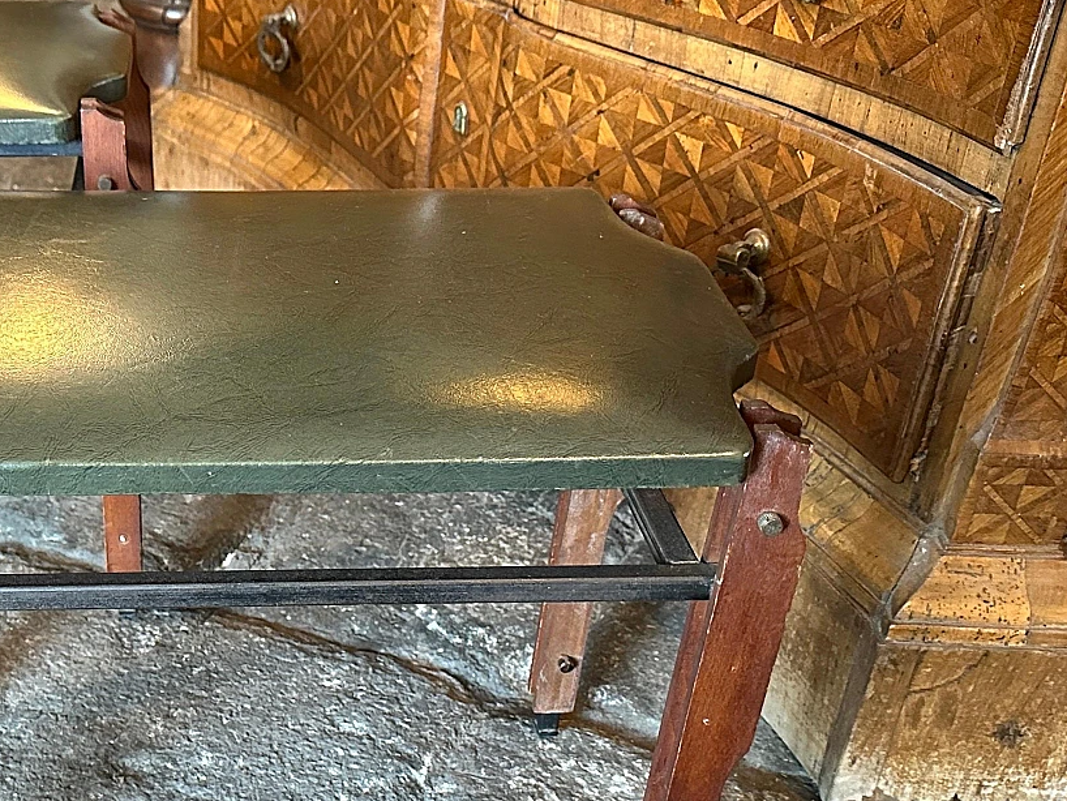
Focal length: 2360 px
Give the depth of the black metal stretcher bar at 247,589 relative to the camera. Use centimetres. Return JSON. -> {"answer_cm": 120.4}
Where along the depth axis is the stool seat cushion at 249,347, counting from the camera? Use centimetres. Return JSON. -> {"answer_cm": 121.3}
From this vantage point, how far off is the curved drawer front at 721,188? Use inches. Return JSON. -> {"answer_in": 60.9}
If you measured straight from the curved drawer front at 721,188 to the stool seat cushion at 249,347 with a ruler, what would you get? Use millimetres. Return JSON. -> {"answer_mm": 478}
